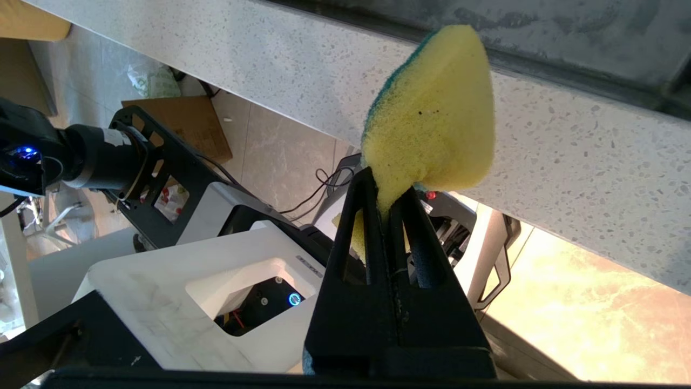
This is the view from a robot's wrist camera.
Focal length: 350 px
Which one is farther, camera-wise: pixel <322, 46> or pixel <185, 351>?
pixel <322, 46>
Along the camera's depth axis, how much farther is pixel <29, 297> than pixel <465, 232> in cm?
18.5 centimeters
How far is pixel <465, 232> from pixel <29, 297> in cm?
143.9 centimeters
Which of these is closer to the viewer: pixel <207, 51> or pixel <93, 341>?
pixel <93, 341>
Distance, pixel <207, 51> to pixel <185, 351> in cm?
32.4 centimeters
